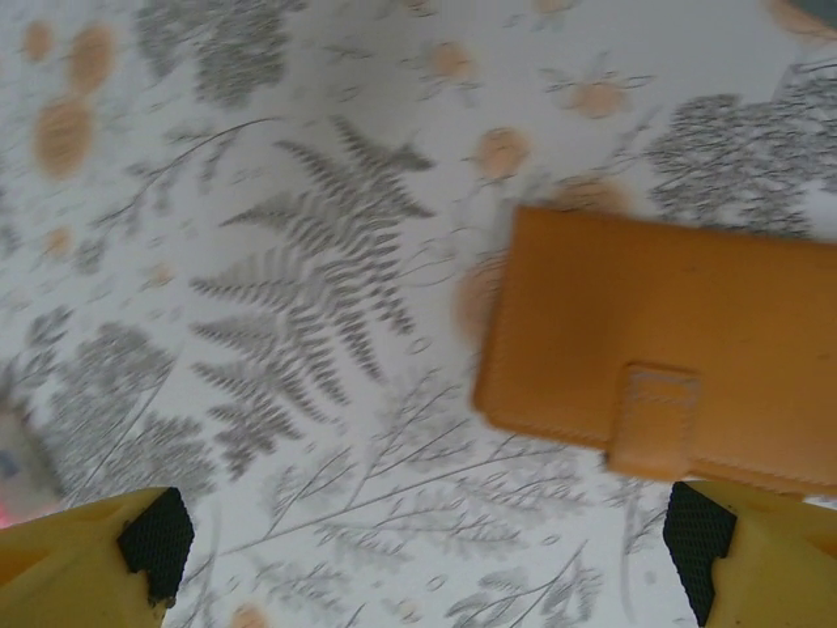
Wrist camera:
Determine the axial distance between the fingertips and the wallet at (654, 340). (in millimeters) 66
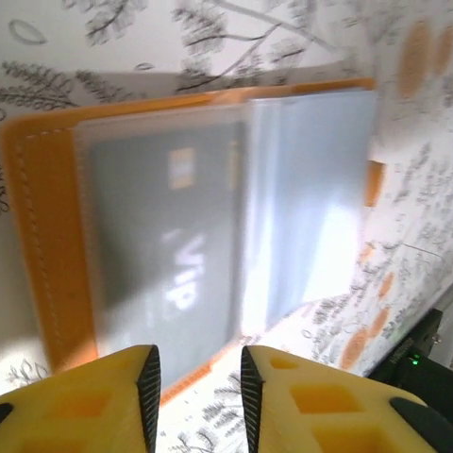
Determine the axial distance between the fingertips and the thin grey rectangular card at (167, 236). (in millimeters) 26
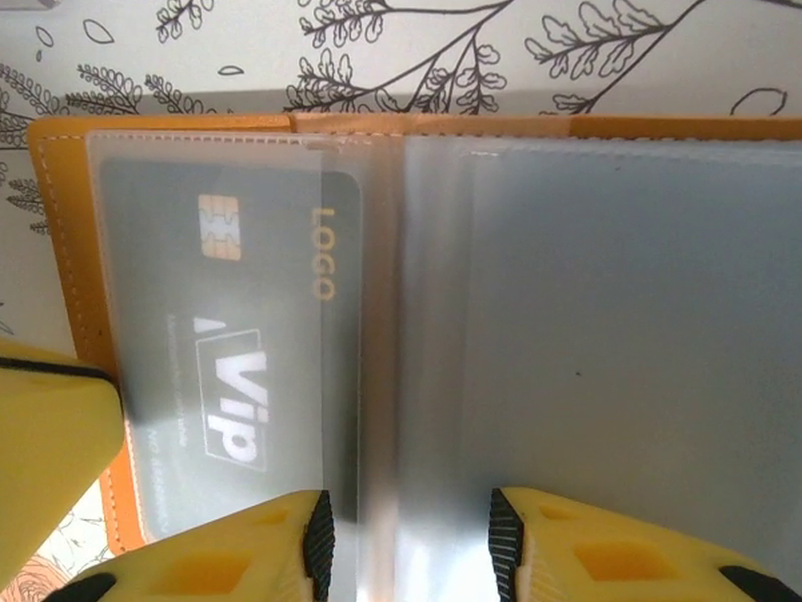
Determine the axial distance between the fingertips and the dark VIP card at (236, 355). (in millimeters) 15
